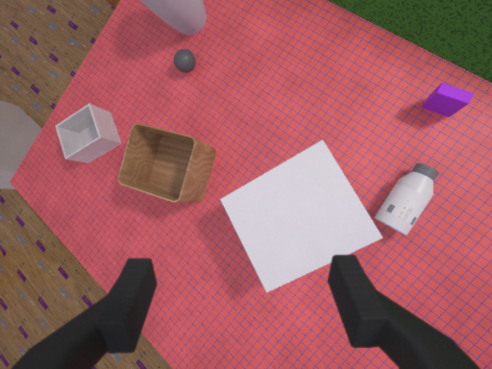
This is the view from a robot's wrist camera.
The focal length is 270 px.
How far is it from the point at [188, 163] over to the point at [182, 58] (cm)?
20 cm

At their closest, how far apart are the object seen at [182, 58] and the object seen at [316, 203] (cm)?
25 cm

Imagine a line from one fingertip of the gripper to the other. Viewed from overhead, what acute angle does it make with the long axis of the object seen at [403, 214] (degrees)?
58 degrees

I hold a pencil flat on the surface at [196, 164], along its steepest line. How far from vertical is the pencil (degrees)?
0 degrees

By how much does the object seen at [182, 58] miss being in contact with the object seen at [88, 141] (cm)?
17 cm

